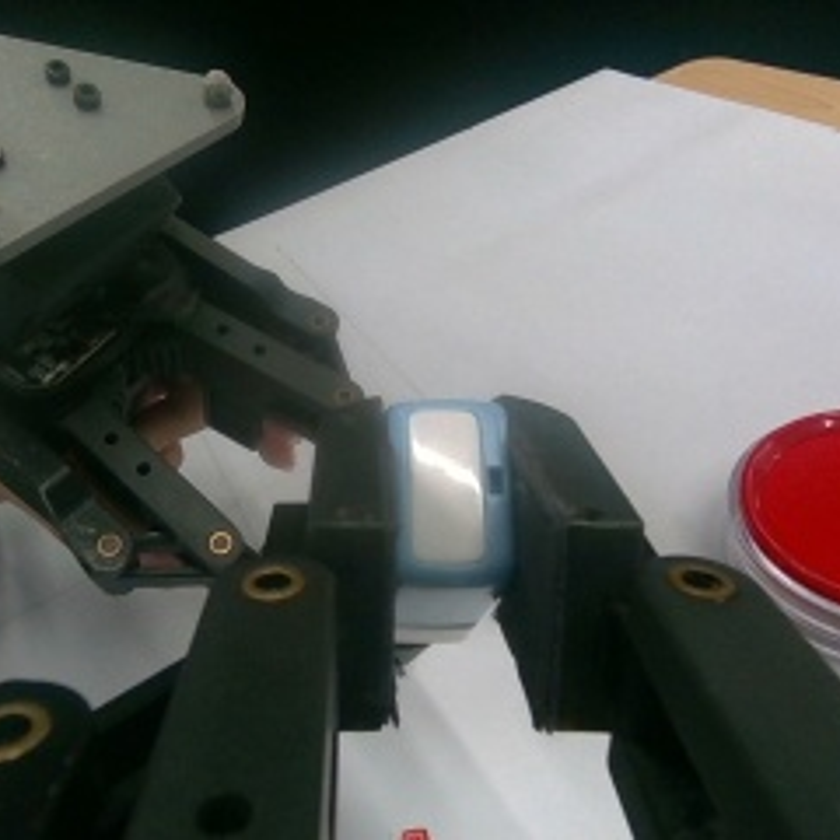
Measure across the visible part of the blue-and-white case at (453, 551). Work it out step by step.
Real size: about 3.1 cm
Endpoints: (446, 399), (457, 637)
Apparent size = sqrt((457 - 446)^2 + (637 - 399)^2) = 238 px
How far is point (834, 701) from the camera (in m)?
0.056
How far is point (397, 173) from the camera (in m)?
0.513
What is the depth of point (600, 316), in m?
0.349
